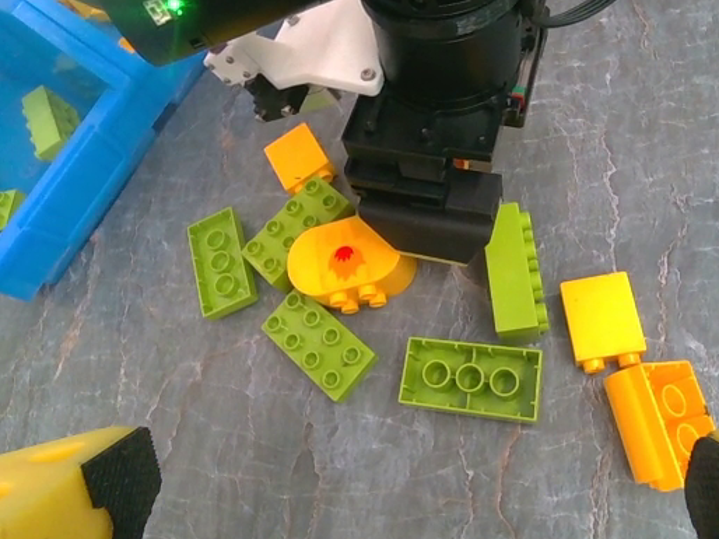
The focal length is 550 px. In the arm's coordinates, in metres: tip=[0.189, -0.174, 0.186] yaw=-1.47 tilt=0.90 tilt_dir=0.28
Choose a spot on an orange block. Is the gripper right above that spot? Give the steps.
Orange block: at (656, 402)
Spot straight below the gripper: (517, 481)
Error right in the image ≈ 0.061 m
Error up in the image ≈ 0.028 m
Image right, in the arm's axes = (cos(yaw), sin(yaw)) = (cos(-1.47), sin(-1.47)) = (0.101, -0.995)
Image up, in the arm's axes = (-sin(yaw), cos(yaw)) = (0.995, 0.101)
Move = error right · image right + error up · image up = 0.061 · (0.101, -0.995) + 0.028 · (0.995, 0.101) = (0.034, -0.058) m
Goal = tip + move = (0.189, -0.174) + (0.034, -0.058) = (0.223, -0.232) m
Distance to move = √(0.034² + (-0.058)²) = 0.067 m
Lined up (within 0.02 m)? 0.067 ≥ 0.02, so no
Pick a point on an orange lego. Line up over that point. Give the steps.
Orange lego: at (343, 266)
Spot straight below the gripper: (517, 481)
Error right in the image ≈ -0.076 m
Error up in the image ≈ 0.102 m
Image right, in the arm's axes = (cos(yaw), sin(yaw)) = (cos(-1.47), sin(-1.47)) = (0.101, -0.995)
Image up, in the arm's axes = (-sin(yaw), cos(yaw)) = (0.995, 0.101)
Move = error right · image right + error up · image up = -0.076 · (0.101, -0.995) + 0.102 · (0.995, 0.101) = (0.094, 0.086) m
Goal = tip + move = (0.189, -0.174) + (0.094, 0.086) = (0.283, -0.088) m
Distance to move = √(0.094² + 0.086²) = 0.127 m
Already lined up (within 0.02 m)? 0.127 ≥ 0.02, so no
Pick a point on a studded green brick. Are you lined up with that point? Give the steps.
Studded green brick: at (224, 280)
Spot straight below the gripper: (517, 481)
Error right in the image ≈ -0.161 m
Error up in the image ≈ 0.112 m
Image right, in the arm's axes = (cos(yaw), sin(yaw)) = (cos(-1.47), sin(-1.47)) = (0.101, -0.995)
Image up, in the arm's axes = (-sin(yaw), cos(yaw)) = (0.995, 0.101)
Move = error right · image right + error up · image up = -0.161 · (0.101, -0.995) + 0.112 · (0.995, 0.101) = (0.095, 0.172) m
Goal = tip + move = (0.189, -0.174) + (0.095, 0.172) = (0.284, -0.002) m
Distance to move = √(0.095² + 0.172²) = 0.196 m
Lined up (within 0.02 m)? 0.196 ≥ 0.02, so no
